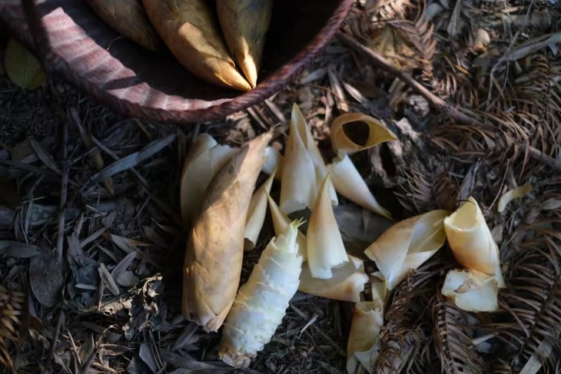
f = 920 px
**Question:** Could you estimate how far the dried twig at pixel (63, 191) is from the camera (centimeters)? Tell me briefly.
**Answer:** It's 105.7 cm away.

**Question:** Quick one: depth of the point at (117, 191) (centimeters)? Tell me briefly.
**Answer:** Its depth is about 108.8 cm.

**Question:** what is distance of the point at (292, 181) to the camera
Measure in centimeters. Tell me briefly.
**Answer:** 109.6 cm from the camera.

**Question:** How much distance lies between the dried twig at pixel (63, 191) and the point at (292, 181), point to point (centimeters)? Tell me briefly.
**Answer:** About 26.6 cm apart.

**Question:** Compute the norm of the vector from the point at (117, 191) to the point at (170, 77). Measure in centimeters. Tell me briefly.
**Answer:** roughly 15.4 cm

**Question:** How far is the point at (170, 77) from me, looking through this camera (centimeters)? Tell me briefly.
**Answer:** Looks like 104.0 cm.

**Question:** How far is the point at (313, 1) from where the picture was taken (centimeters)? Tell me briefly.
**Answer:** The depth is 102.7 cm.

